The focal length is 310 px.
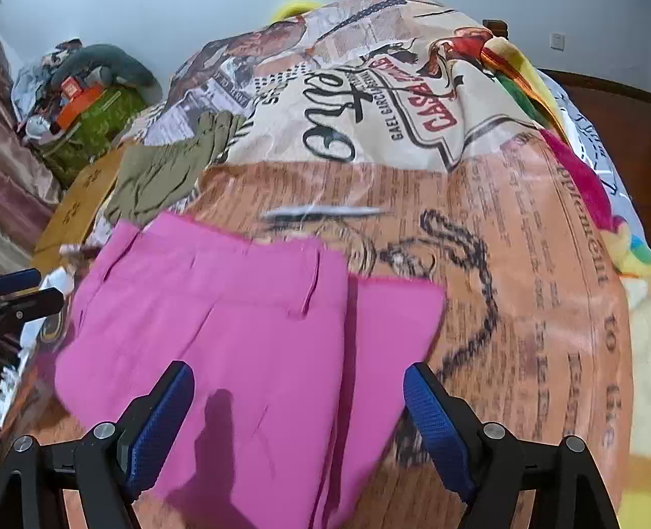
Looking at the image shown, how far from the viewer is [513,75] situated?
31.8cm

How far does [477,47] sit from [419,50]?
10.9cm

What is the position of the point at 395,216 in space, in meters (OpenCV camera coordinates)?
(0.063, -0.043, 0.275)

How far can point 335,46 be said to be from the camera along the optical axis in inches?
19.47

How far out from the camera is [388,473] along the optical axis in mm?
111

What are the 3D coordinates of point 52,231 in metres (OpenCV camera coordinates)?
(-0.766, -0.114, 0.634)

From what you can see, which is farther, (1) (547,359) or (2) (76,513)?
(1) (547,359)

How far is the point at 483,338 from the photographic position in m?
0.17

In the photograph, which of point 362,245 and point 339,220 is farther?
point 339,220

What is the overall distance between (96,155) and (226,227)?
60.44 inches

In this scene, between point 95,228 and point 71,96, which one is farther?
point 71,96

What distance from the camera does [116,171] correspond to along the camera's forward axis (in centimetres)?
65.6

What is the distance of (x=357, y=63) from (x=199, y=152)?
1.012ft

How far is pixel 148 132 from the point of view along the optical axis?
0.62 meters

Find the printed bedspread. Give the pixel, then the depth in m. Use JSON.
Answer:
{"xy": [535, 265], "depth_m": 0.191}

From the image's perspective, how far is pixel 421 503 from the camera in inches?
4.12

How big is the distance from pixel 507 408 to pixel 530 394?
17mm

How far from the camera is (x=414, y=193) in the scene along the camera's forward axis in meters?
0.29
